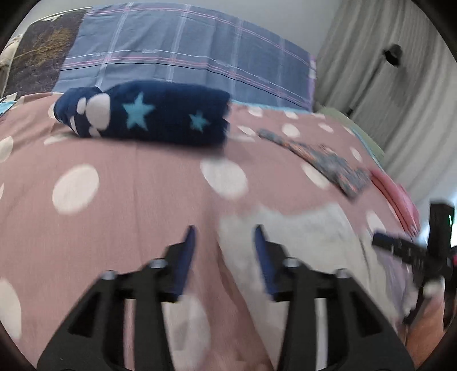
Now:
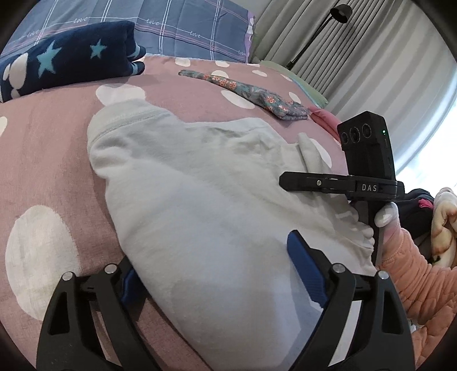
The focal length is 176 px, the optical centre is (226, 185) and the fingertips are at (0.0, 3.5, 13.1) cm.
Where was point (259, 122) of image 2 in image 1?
[337, 210]
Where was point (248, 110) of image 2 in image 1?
[326, 191]
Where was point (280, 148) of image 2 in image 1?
[352, 241]
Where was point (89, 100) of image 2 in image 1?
[200, 184]
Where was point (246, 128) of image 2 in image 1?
[329, 220]
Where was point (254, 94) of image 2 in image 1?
[330, 172]
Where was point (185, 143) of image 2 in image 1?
[289, 243]
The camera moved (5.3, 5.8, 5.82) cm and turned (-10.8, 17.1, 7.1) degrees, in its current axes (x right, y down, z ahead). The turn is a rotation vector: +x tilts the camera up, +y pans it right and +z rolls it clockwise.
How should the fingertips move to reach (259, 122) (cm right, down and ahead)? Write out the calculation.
Match in image 1: (337, 210)
Lens distortion: too large to triangulate
Depth ≈ 21.5 cm
Right of the camera ≈ 4.3 cm
Down from the camera ≈ -8.2 cm
From the fingertips = (right, down, depth) − fingertips = (4.3, -8.2, 21.5) − (0.0, 3.5, 13.1) = (4.3, -11.7, 8.4) cm
Would closing now pinch that exact spot? no
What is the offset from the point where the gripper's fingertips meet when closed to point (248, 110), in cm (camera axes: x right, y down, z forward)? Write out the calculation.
Match in image 1: (326, 191)
Lens distortion: too large to triangulate
Depth ≈ 27.9 cm
Right of the camera ≈ 3.7 cm
Down from the camera ≈ -12.9 cm
From the fingertips = (right, down, depth) − fingertips = (3.7, -12.9, 27.9) − (0.0, 3.5, 13.1) = (3.7, -16.4, 14.8) cm
Would closing now pinch that exact spot? no
